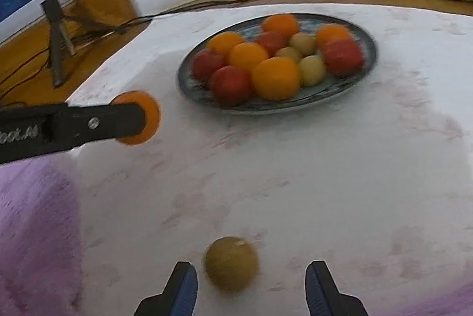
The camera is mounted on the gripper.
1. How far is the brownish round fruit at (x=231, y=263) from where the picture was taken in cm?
13.8
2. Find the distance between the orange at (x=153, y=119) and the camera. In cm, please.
18.1
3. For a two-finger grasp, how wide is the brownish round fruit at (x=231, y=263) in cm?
2.6
